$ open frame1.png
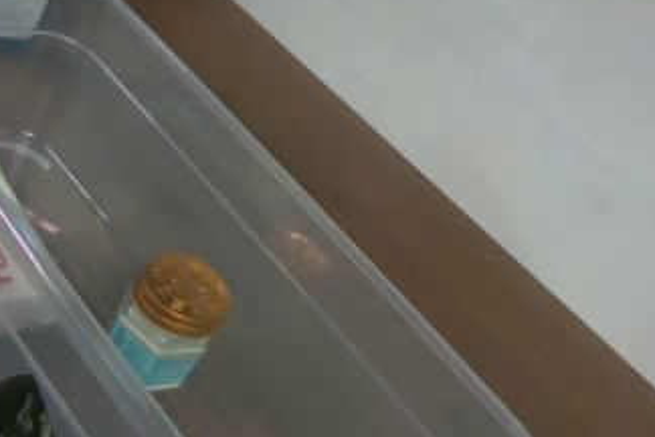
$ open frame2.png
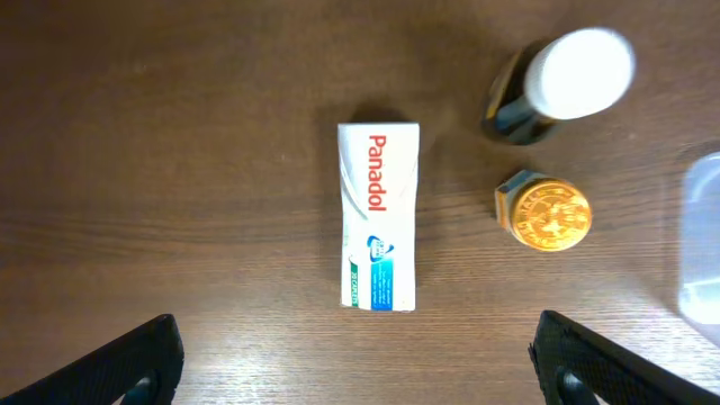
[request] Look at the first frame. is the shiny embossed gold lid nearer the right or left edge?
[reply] Left
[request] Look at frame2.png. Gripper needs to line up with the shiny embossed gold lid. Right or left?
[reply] Right
